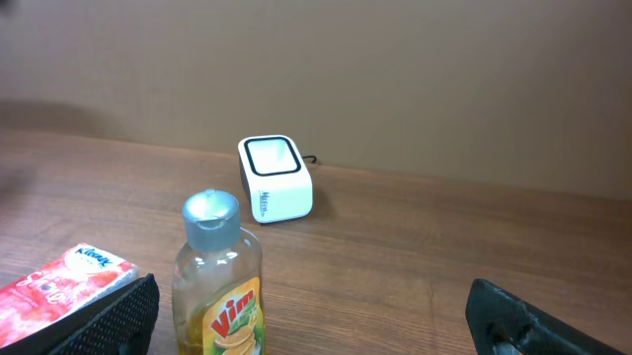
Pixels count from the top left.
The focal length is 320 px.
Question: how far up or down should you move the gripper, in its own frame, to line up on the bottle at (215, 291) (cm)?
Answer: Move 6.8cm down.

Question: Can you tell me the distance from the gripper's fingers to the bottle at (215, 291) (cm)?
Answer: I'd put it at 11.4cm.

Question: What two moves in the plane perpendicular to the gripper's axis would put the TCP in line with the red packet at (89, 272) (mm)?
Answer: It's 142mm left and 68mm down.

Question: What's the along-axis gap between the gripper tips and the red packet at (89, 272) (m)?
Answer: About 0.085m, forward only.

